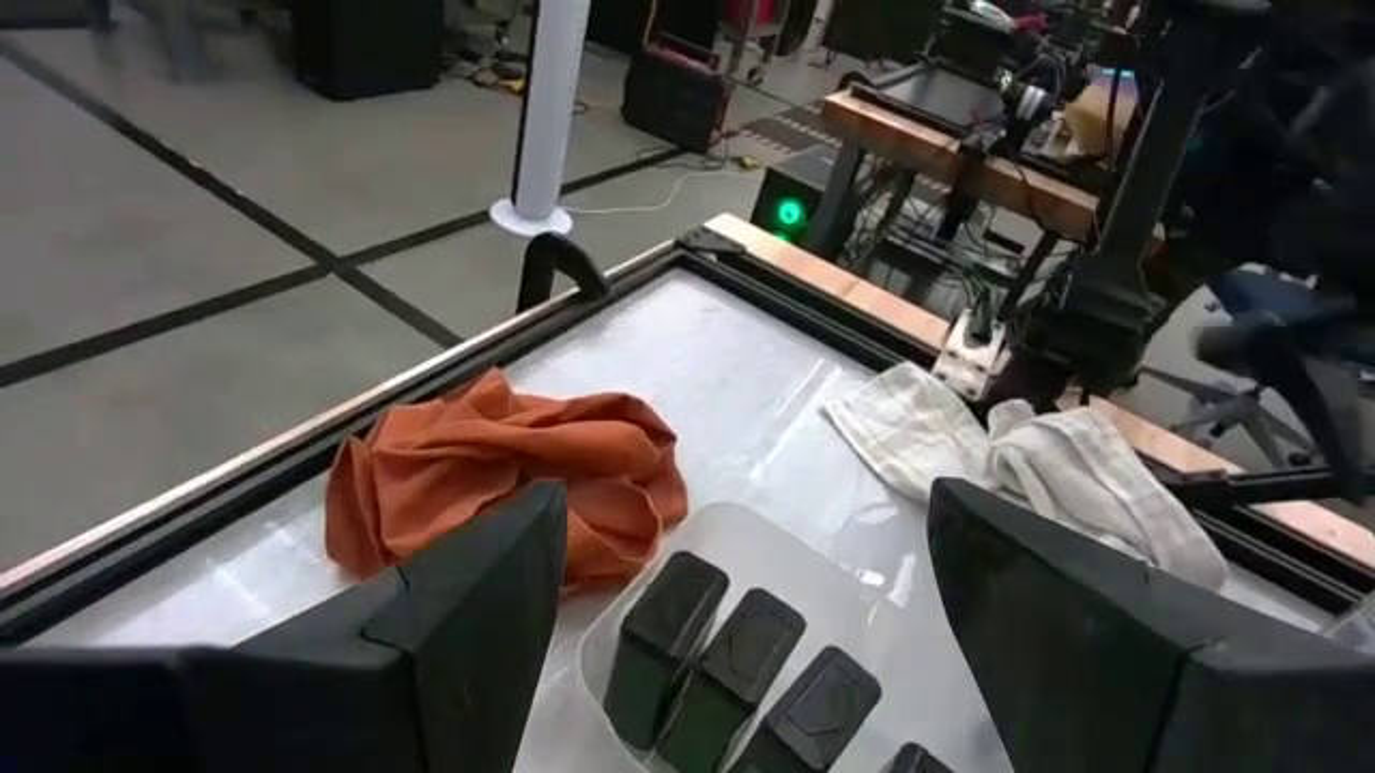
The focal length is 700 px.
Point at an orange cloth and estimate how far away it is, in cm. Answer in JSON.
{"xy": [456, 449], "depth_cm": 37.4}
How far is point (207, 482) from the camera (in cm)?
38.3
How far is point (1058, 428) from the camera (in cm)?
51.0
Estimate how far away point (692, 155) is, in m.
3.537
